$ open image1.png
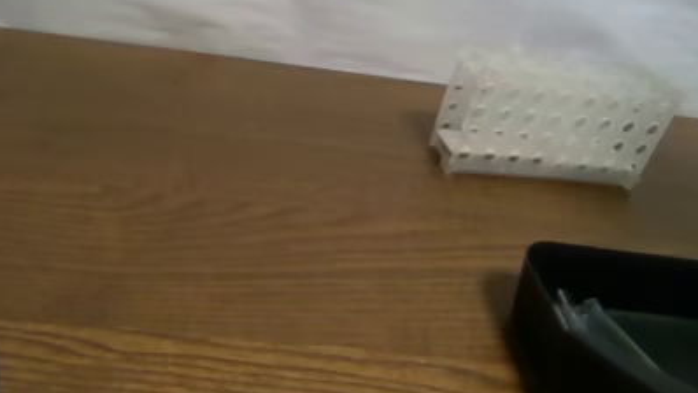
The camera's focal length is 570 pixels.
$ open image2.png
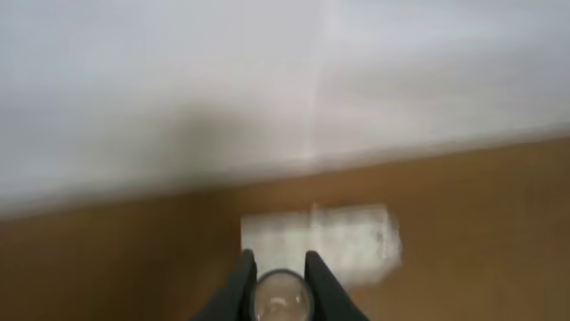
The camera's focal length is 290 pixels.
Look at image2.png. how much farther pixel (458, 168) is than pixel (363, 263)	9.7 cm
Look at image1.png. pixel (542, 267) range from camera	36.7 cm
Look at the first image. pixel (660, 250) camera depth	47.5 cm
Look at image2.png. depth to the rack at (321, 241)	33.8 cm
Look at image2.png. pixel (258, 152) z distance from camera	46.2 cm
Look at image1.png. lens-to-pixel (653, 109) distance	48.9 cm
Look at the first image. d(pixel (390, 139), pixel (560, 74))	15.0 cm
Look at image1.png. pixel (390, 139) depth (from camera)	53.2 cm
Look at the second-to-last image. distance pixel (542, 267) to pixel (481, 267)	5.0 cm
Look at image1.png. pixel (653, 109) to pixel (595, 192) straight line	8.3 cm
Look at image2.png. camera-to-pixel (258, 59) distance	32.9 cm
